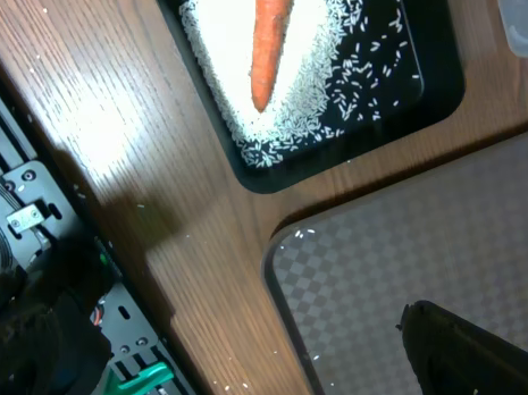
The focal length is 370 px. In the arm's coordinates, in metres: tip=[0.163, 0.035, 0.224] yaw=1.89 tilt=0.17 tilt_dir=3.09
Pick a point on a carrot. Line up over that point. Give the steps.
Carrot: pixel (265, 31)
Where the gripper would land: (211, 150)
Error right in the image ~ 0.040 m
Error up in the image ~ 0.094 m
Image right, in the arm's axes = (cos(yaw), sin(yaw)) = (cos(1.89), sin(1.89)) = (-0.314, 0.949)
Image up, in the arm's axes = (-sin(yaw), cos(yaw)) = (-0.949, -0.314)
Move = error right * image right + error up * image up = 0.040 * (-0.314, 0.949) + 0.094 * (-0.949, -0.314) = (-0.102, 0.008) m
Target = tip + move = (0.163, 0.035) + (-0.102, 0.008) = (0.061, 0.043) m
Distance to move = sqrt((-0.102)**2 + 0.008**2) = 0.102 m
Already lined up (within 0.02 m)? 0.102 >= 0.02, so no
